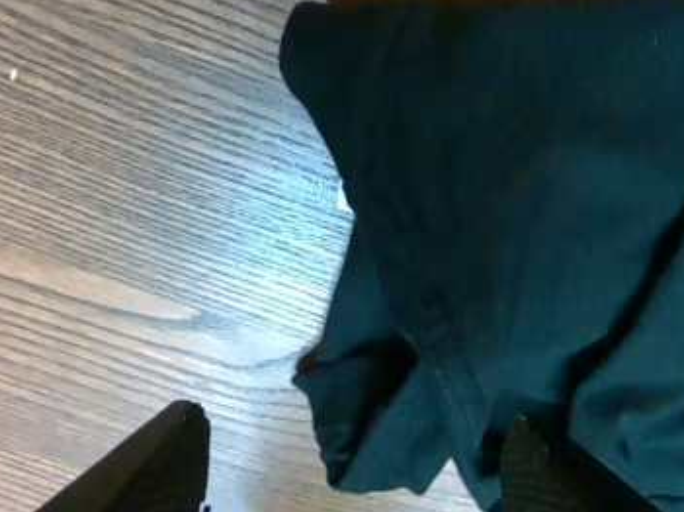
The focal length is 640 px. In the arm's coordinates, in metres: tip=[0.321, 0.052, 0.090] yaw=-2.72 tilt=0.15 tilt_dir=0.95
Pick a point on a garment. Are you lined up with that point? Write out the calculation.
Garment: pixel (663, 172)
Spot straight below the gripper: (403, 157)
Error right in the picture: about 0.069 m
Error up in the picture: about 0.003 m
Picture right, in the arm's axes = (cos(yaw), sin(yaw)) = (cos(-2.72), sin(-2.72)) = (-0.912, -0.409)
Picture up, in the arm's axes = (-sin(yaw), cos(yaw)) = (0.409, -0.912)
Move = error right * picture right + error up * picture up = 0.069 * (-0.912, -0.409) + 0.003 * (0.409, -0.912) = (-0.062, -0.031) m
Target = tip + move = (0.321, 0.052) + (-0.062, -0.031) = (0.259, 0.021) m
Length of the move = sqrt((-0.062)^2 + (-0.031)^2) = 0.069 m
Lined up (within 0.02 m)? 0.069 >= 0.02, so no
